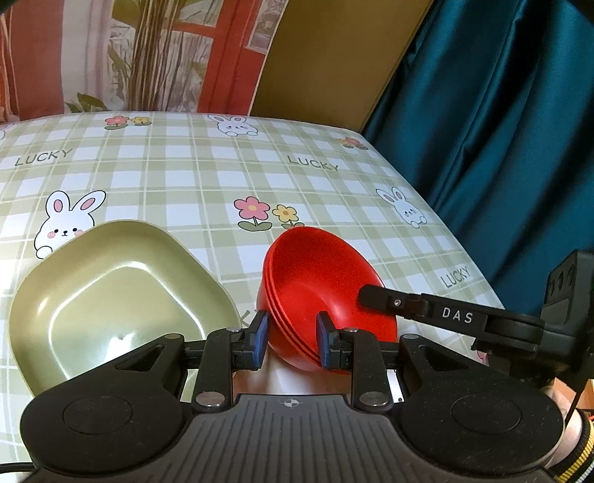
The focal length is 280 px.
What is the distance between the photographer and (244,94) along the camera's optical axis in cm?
47.9

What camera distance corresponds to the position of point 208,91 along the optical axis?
44.8cm

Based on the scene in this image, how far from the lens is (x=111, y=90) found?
364 mm

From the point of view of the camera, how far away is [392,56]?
50.2 cm

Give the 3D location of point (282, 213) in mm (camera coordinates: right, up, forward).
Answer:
(-12, 41, 305)

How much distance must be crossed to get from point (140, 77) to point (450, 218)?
684mm

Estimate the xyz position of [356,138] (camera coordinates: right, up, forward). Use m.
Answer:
(0.143, 0.258, 0.593)

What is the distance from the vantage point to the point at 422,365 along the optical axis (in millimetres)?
71

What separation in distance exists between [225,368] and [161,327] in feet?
0.394

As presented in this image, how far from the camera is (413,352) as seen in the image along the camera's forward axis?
8.0 centimetres

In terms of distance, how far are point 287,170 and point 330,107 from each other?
0.319m

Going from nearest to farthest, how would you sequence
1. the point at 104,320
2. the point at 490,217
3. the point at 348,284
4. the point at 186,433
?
the point at 186,433
the point at 104,320
the point at 348,284
the point at 490,217

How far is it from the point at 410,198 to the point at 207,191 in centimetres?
34.4

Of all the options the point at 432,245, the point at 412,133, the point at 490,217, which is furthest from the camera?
the point at 412,133

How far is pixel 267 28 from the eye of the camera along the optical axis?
0.383m

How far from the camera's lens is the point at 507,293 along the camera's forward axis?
43.0 centimetres

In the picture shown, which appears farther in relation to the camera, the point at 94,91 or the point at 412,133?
the point at 412,133

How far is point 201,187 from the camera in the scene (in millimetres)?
291

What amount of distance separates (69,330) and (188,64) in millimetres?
459

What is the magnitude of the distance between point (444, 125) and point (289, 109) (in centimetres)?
35.1

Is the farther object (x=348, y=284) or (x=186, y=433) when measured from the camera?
(x=348, y=284)

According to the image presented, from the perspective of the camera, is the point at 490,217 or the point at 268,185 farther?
the point at 490,217

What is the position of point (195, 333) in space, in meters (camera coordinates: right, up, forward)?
(-0.067, -0.056, 0.178)
